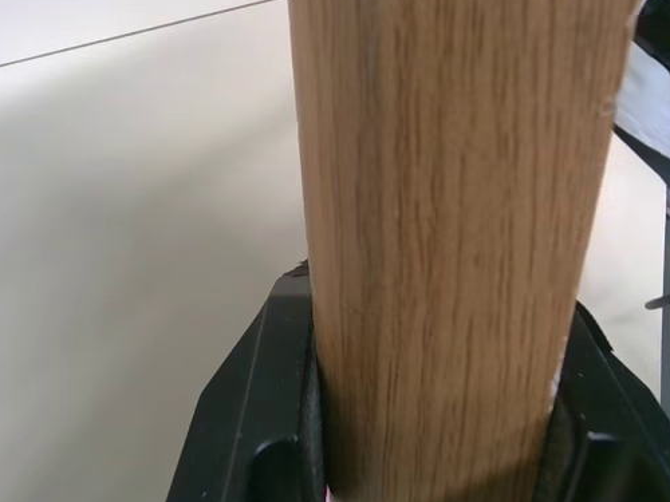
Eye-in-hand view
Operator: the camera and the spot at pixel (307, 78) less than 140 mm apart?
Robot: Yes
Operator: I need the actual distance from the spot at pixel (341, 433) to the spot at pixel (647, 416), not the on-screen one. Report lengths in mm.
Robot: Approx. 36 mm
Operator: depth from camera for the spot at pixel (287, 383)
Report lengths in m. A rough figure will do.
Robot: Approx. 0.06 m
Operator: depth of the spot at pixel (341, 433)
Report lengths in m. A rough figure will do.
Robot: Approx. 0.07 m
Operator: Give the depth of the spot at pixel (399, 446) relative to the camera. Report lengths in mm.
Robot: Approx. 64 mm
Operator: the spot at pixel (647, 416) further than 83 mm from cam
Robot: No
